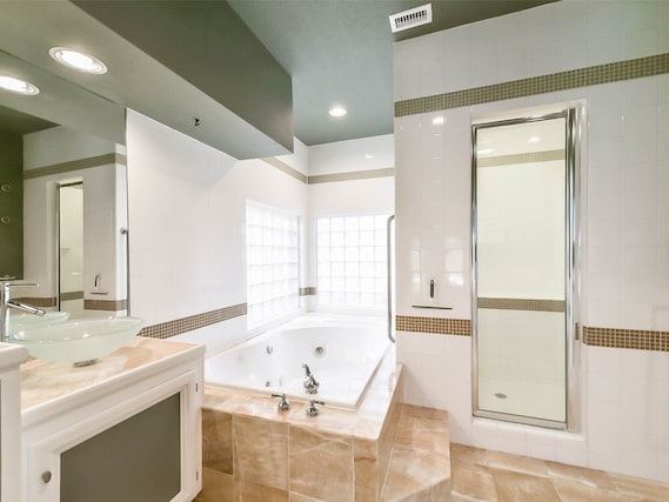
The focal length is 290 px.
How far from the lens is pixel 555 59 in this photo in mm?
1735

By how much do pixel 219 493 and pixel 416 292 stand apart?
1570 millimetres

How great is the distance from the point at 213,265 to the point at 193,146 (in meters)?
0.91

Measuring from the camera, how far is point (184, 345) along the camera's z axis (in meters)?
1.47

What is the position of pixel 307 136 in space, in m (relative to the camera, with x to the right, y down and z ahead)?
(-0.33, -1.40, 3.59)

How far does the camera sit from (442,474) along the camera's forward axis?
1.38 metres

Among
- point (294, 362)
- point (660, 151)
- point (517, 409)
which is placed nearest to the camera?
point (660, 151)

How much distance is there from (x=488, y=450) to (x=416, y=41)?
9.02ft

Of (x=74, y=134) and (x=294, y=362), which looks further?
(x=294, y=362)

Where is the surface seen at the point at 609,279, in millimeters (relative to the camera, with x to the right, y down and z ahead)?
(1584, 162, 1663)

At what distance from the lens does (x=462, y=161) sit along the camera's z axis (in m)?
1.91

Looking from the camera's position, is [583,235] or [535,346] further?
[535,346]

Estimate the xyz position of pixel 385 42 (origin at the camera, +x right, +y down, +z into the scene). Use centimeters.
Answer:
(35, -143, 201)

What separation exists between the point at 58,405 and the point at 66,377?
8.0 inches

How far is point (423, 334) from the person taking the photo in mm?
2005

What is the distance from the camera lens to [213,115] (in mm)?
1792

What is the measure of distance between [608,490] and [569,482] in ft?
0.55

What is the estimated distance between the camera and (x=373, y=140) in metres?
3.62

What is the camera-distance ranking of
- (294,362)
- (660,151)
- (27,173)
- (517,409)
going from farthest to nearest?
(294,362)
(517,409)
(660,151)
(27,173)

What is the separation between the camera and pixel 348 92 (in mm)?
2588

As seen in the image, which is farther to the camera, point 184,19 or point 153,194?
point 153,194

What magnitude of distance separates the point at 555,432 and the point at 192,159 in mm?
3020

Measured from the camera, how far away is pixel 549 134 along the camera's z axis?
2.01 meters
